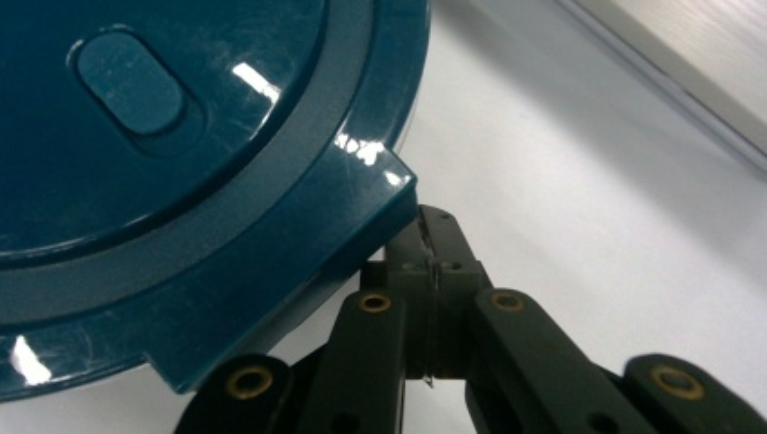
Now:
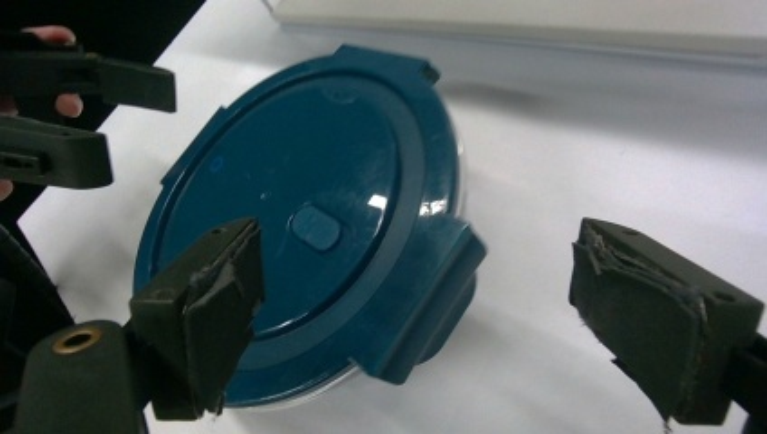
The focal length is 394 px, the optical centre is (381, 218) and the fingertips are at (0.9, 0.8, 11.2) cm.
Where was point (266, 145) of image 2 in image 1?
out of view
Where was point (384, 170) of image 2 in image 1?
[296, 27]
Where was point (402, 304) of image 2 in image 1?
[270, 279]
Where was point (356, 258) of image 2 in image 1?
[203, 169]
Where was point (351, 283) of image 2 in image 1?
[182, 210]
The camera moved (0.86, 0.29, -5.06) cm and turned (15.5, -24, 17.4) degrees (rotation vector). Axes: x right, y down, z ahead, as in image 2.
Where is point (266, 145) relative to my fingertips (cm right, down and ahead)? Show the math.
Same point in image 1: out of view, so can't triangulate
Depth ≈ 16.5 cm
Right of the camera = (x − centre x) × depth ÷ focal length = (266 − 381) × 16.5 ÷ 394 = -4.8 cm
Down from the camera = (y − centre y) × depth ÷ focal length = (145 − 218) × 16.5 ÷ 394 = -3.1 cm
From the fingertips = (right, down, depth) − fingertips = (-4.8, -3.1, 16.5) − (0.9, 0.8, 11.2) = (-5.7, -3.9, 5.3) cm
Would closing now pinch that exact spot? no
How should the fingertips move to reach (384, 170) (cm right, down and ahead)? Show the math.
Same point in image 1: (296, 27)
Lens distortion: small
Corrected for the turn = (296, 27) rotated by (-15.5, 24, -17.4) degrees = (429, 155)
Disparity in x = 429 − 384 = 45 px
Pixels from centre = 429 − 381 = 48 px
Depth = (focal length × move right − pixels from centre × move ahead) ÷ disparity = (394 × 0.86 − 48 × (-5.06)) ÷ 45 = (338.84 − (-242.88)) ÷ 45 = 581.72 ÷ 45 = 12.9 cm
Right of the camera = (x − centre x) × depth ÷ focal length = (384 − 381) × 12.9 ÷ 394 = 0.1 cm
Down from the camera = (y − centre y) × depth ÷ focal length = (170 − 218) × 12.9 ÷ 394 = -1.6 cm
From the fingertips = (right, down, depth) − fingertips = (0.1, -1.6, 12.9) − (0.9, 0.8, 11.2) = (-0.8, -2.4, 1.7) cm
Would closing now pinch that exact spot? no
